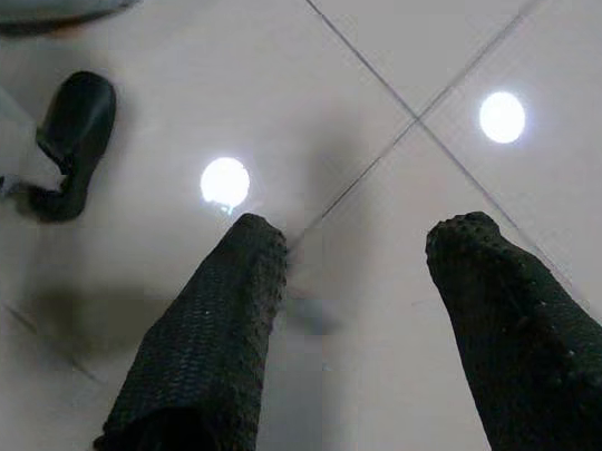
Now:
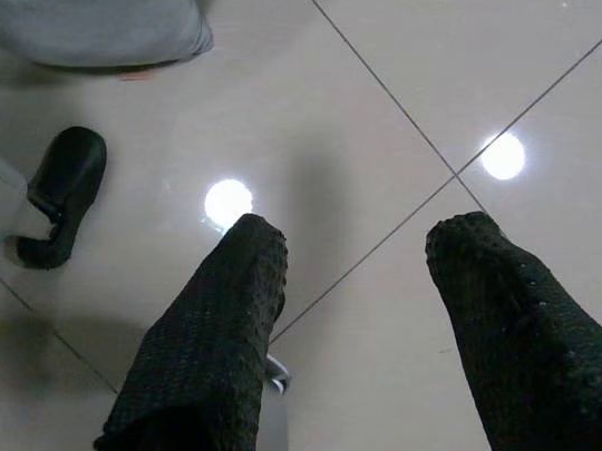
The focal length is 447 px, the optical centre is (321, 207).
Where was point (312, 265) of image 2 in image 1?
hidden
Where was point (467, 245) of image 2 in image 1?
on the gripper
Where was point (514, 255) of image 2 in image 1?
on the gripper
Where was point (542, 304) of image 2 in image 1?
on the gripper
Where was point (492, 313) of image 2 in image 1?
on the gripper
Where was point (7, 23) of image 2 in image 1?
out of view
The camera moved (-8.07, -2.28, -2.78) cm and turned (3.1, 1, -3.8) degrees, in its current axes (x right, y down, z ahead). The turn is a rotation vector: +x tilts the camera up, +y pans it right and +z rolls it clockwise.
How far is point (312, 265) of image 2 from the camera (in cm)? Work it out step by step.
In image 1: hidden, so can't triangulate
Depth by eye ≈ 65.6 cm
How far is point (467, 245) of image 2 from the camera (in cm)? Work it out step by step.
In image 1: it moves with the camera, so can't triangulate
Depth by eye ≈ 8.5 cm
